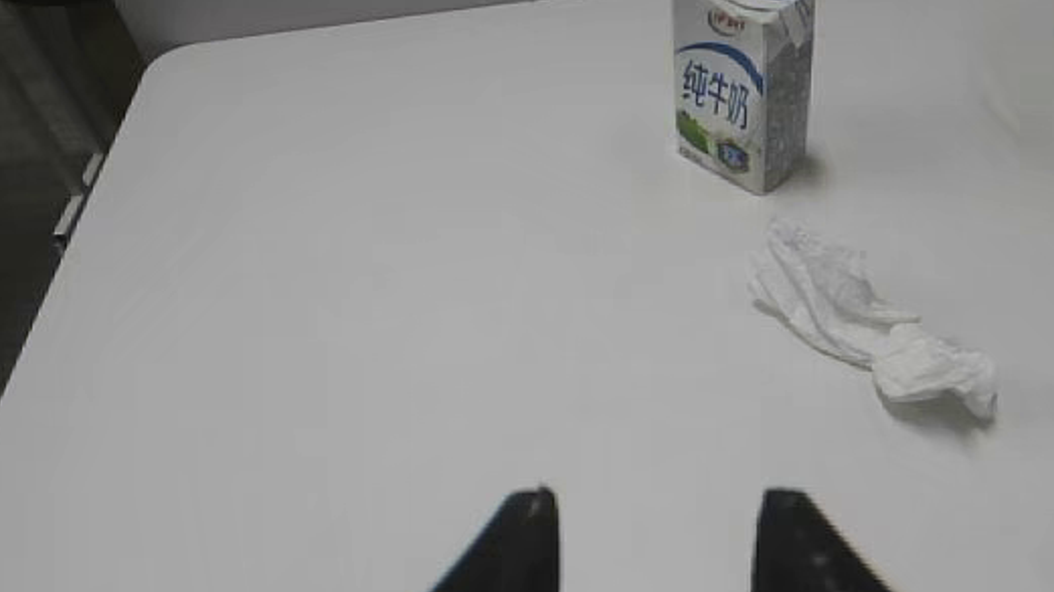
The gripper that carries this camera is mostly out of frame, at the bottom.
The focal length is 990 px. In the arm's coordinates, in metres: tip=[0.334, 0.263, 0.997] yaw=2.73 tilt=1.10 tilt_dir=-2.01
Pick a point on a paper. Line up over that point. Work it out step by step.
Paper: at (808, 281)
Spot straight below the gripper: below the image
Error right in the image ≈ 0.092 m
Error up in the image ≈ 0.281 m
Image right, in the arm's axes = (cos(yaw), sin(yaw)) = (cos(2.73), sin(2.73)) = (-0.916, 0.400)
Image up, in the arm's axes = (-sin(yaw), cos(yaw)) = (-0.400, -0.916)
Move = error right × image right + error up × image up = 0.092 × (-0.916, 0.400) + 0.281 × (-0.400, -0.916) = (-0.197, -0.221) m
New position = tip + move = (0.334, 0.263) + (-0.197, -0.221) = (0.137, 0.042) m
Distance to move = √((-0.197)² + (-0.221)²) = 0.296 m
Lined up to begin with (within 0.02 m)? 0.296 ≥ 0.02, so no
